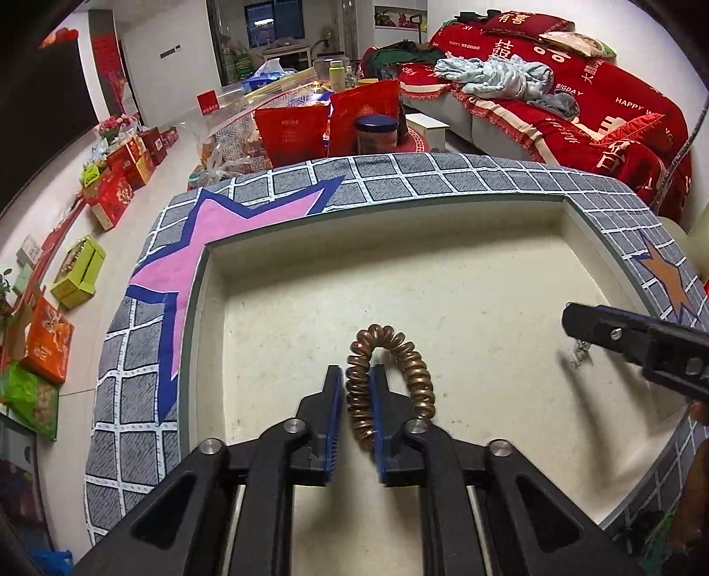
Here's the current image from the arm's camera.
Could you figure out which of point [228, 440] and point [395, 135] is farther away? point [395, 135]
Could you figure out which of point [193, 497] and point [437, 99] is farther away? point [437, 99]
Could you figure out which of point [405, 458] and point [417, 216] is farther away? point [417, 216]
